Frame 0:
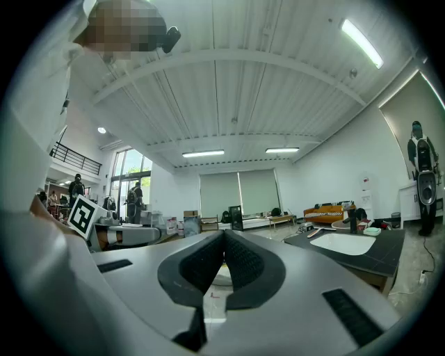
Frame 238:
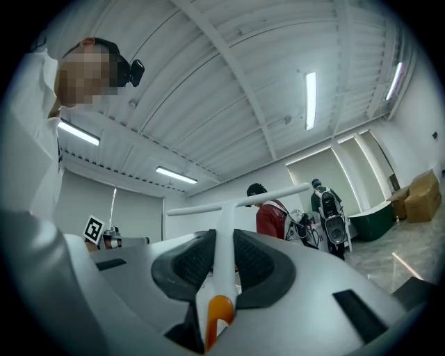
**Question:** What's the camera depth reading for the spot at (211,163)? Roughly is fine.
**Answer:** Along the camera's viewing axis, the spot at (211,163) is 2.9m out.

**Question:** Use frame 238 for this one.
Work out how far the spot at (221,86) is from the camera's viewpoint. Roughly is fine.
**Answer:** The camera sees the spot at (221,86) at a depth of 1.2m.

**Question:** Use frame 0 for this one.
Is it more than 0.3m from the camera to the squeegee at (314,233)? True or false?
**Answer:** True

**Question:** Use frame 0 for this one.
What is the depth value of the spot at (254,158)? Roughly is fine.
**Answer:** The spot at (254,158) is at a depth of 4.5m.

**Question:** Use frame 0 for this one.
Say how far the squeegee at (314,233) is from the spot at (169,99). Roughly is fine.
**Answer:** As the crow flies, the squeegee at (314,233) to the spot at (169,99) is 2.7m.

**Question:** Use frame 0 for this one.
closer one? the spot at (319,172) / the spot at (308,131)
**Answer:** The spot at (319,172) and the spot at (308,131) differ in depth, and the closer of them is the spot at (308,131).

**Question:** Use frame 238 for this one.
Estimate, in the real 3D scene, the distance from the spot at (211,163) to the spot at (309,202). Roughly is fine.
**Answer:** Going straight from the spot at (211,163) to the spot at (309,202) covers 2.9m.

